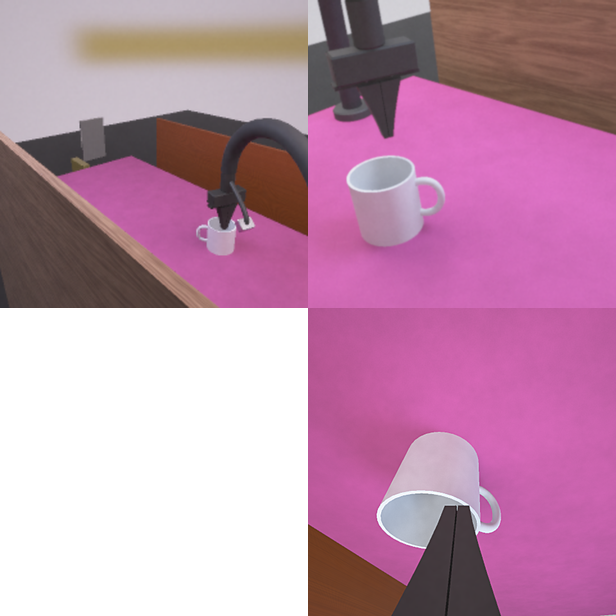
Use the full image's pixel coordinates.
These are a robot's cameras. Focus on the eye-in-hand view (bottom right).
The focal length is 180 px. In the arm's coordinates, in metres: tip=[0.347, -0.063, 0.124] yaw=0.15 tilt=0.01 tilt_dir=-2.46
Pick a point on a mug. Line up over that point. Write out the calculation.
Mug: pixel (436, 475)
Where the gripper would land: (465, 426)
Offset right in the image ~ -0.021 m
Offset up in the image ~ -0.007 m
Image right, in the arm's axes = (cos(yaw), sin(yaw)) = (cos(0.15), sin(0.15)) = (0.989, 0.149)
Image up, in the arm's axes = (-sin(yaw), cos(yaw)) = (-0.149, 0.989)
Move = offset right * image right + offset up * image up = -0.021 * (0.989, 0.149) + (-0.007) * (-0.149, 0.989) = (-0.020, -0.010) m
Goal = tip + move = (0.347, -0.063) + (-0.020, -0.010) = (0.327, -0.073) m
Length of the move = sqrt((-0.020)**2 + (-0.010)**2) = 0.022 m
Lined up to begin with (within 0.02 m)? 0.022 >= 0.02, so no
